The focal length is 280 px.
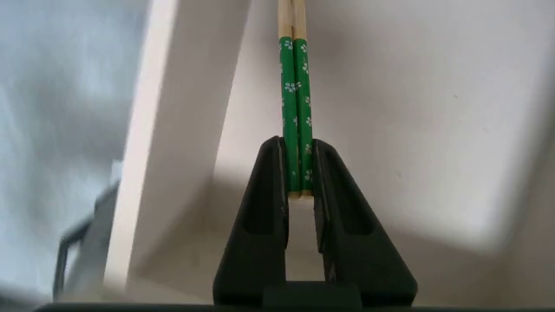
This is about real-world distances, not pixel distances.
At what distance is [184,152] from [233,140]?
0.269 feet

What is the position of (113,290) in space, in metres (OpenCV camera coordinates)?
(-0.122, 0.102, 0.213)

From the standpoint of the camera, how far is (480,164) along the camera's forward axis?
277 mm

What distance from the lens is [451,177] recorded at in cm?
28.7

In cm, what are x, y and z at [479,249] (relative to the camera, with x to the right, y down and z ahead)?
(21.2, 9.9, 29.5)

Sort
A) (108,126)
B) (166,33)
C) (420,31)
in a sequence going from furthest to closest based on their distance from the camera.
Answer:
(108,126) → (420,31) → (166,33)

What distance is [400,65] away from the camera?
27.9 centimetres

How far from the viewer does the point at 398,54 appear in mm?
278

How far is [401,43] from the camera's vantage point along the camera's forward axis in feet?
0.906

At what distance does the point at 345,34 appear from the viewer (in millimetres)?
286

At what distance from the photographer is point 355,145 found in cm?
30.1

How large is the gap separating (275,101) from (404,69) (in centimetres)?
13.4

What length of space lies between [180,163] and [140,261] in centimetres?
8.6

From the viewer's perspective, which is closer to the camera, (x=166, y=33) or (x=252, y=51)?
(x=166, y=33)

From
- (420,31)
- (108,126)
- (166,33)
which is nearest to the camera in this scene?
(166,33)

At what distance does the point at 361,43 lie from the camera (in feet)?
0.932

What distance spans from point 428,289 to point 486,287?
0.057 meters

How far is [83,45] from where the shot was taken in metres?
0.731

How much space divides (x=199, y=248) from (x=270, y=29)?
0.791 ft

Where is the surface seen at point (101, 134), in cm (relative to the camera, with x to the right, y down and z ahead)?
(-46.1, -5.3, 74.8)

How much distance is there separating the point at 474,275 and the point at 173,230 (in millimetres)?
317

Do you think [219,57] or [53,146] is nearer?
[219,57]

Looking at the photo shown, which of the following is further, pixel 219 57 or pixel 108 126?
pixel 108 126
